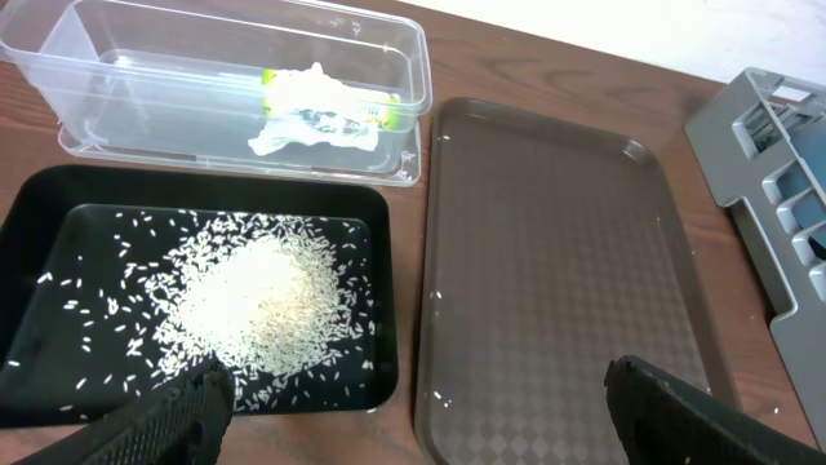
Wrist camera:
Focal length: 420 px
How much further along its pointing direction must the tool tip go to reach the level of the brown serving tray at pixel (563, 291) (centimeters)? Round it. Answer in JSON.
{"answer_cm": 27}
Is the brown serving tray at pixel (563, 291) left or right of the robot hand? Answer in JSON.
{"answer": "right"}
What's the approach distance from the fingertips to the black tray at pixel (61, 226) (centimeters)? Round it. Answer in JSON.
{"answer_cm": 23}
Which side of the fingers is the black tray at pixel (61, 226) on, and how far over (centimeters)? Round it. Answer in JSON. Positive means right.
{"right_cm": -28}
